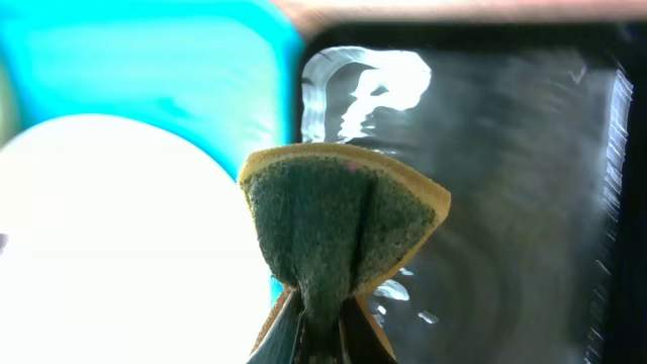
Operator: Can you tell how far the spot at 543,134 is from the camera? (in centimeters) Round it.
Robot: The depth is 18 centimeters.
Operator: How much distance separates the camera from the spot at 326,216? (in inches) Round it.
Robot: 3 inches, roughly.
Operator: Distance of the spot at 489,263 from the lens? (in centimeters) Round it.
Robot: Approximately 19 centimeters.
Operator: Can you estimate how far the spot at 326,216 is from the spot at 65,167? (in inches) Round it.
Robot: About 8 inches apart.
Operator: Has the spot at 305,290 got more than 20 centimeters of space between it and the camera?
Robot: no
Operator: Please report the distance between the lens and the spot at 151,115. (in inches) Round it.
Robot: 8 inches from the camera.
